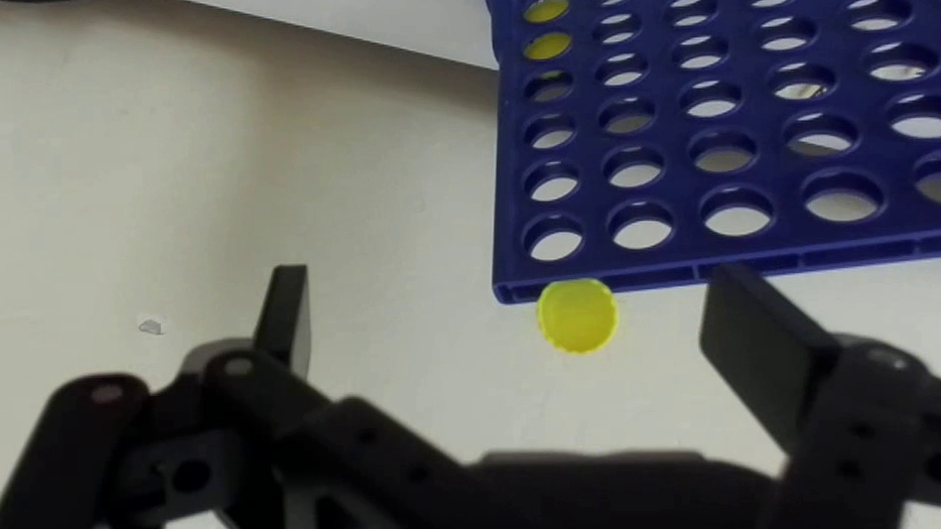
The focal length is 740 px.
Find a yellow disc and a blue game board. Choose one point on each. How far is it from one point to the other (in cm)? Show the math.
Yellow disc: pixel (578, 318), depth ≈ 29.0 cm
Blue game board: pixel (756, 96), depth ≈ 30.7 cm
Offset across the image ≈ 11.9 cm
Depth offset = 30.7 − 29.0 = 1.7 cm
Distance = √(offset across the image² + depth offset²) = √(11.9² + 1.7²) = 12.0 cm
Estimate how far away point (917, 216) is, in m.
0.248
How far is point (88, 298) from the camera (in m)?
0.415
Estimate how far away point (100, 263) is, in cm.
42.9
